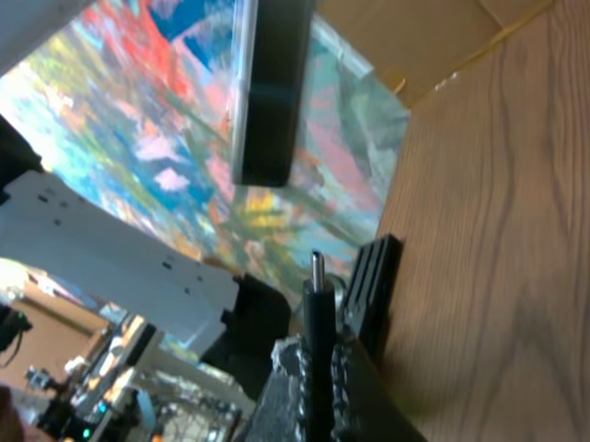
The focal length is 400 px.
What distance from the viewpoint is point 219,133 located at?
1051mm

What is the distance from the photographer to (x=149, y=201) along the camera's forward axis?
57.89 inches

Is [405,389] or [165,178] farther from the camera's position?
[165,178]

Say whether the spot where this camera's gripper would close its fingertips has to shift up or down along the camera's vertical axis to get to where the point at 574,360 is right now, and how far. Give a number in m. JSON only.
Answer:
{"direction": "down", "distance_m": 0.058}

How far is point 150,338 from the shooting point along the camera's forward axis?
138.9 centimetres

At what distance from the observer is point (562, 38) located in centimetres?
47.8

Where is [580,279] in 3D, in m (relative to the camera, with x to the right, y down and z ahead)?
(0.210, 0.043, 0.283)

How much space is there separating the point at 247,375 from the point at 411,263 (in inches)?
9.09

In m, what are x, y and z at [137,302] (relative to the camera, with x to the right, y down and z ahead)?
(-0.127, 0.066, 0.325)

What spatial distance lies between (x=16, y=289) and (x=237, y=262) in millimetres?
2985

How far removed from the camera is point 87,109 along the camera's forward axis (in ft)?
3.87

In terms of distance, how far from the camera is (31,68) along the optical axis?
3.714 feet

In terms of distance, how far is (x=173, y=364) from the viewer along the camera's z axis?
1.43m

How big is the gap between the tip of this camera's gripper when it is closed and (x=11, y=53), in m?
0.26

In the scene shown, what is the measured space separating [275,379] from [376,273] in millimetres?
431

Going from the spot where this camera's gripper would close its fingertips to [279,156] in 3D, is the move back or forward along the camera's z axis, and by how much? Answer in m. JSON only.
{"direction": "back", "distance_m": 0.043}

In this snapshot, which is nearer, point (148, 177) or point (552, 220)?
point (552, 220)

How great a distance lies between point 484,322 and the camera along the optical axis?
1.092 ft

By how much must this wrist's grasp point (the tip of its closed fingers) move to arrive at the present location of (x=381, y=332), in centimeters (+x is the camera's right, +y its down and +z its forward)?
(9.3, 8.9, 34.6)

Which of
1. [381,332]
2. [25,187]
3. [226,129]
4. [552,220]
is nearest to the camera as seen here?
[25,187]

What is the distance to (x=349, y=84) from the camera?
79.6 centimetres

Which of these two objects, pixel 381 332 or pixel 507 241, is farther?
pixel 381 332

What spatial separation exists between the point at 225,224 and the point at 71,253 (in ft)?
3.60

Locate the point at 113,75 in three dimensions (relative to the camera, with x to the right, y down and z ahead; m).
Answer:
(-0.462, -0.372, 1.027)

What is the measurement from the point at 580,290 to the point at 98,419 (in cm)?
140.5

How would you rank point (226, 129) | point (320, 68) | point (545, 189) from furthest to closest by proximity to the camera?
point (226, 129)
point (320, 68)
point (545, 189)

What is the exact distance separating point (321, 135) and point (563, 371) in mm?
744
